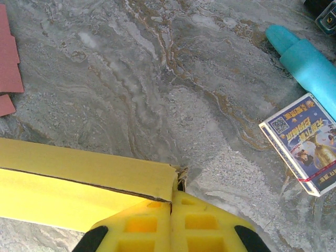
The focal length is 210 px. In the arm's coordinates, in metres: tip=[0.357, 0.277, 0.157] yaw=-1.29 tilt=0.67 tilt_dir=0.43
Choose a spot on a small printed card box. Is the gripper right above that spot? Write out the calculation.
Small printed card box: pixel (304, 142)
Spot straight below the gripper: (185, 185)
Offset right in the image ≈ 0.123 m
Offset up in the image ≈ 0.041 m
Image right, in the arm's axes = (cos(yaw), sin(yaw)) = (cos(-1.29), sin(-1.29)) = (0.277, -0.961)
Image up, in the arm's axes = (-sin(yaw), cos(yaw)) = (0.961, 0.277)
Move = offset right · image right + offset up · image up = 0.123 · (0.277, -0.961) + 0.041 · (0.961, 0.277) = (0.073, -0.107) m
Target = tip + move = (0.357, 0.277) + (0.073, -0.107) = (0.430, 0.170) m
Distance to move = √(0.073² + (-0.107)²) = 0.130 m
Lined up (within 0.02 m)? 0.130 ≥ 0.02, so no
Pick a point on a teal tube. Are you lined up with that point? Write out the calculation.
Teal tube: pixel (307, 63)
Spot straight below the gripper: (185, 185)
Offset right in the image ≈ 0.132 m
Offset up in the image ≈ 0.121 m
Image right, in the arm's axes = (cos(yaw), sin(yaw)) = (cos(-1.29), sin(-1.29)) = (0.277, -0.961)
Image up, in the arm's axes = (-sin(yaw), cos(yaw)) = (0.961, 0.277)
Move = offset right · image right + offset up · image up = 0.132 · (0.277, -0.961) + 0.121 · (0.961, 0.277) = (0.153, -0.093) m
Target = tip + move = (0.357, 0.277) + (0.153, -0.093) = (0.510, 0.184) m
Distance to move = √(0.153² + (-0.093)²) = 0.179 m
Lined up (within 0.02 m)? 0.179 ≥ 0.02, so no
